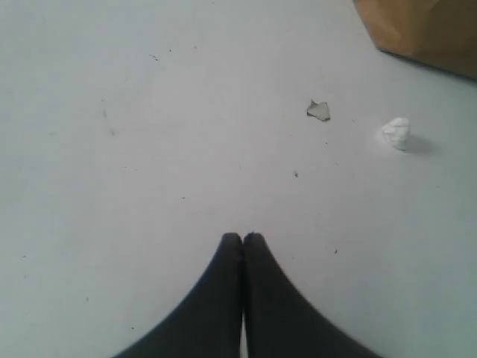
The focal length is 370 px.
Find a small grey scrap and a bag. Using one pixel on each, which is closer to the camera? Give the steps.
Small grey scrap: at (320, 111), depth ≈ 30.1 cm
Bag: at (425, 30), depth ≈ 33.6 cm
Comparison: 30.1 < 33.6
Answer: small grey scrap
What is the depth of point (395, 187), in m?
0.275
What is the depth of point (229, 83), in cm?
29.6
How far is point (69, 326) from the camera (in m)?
0.181
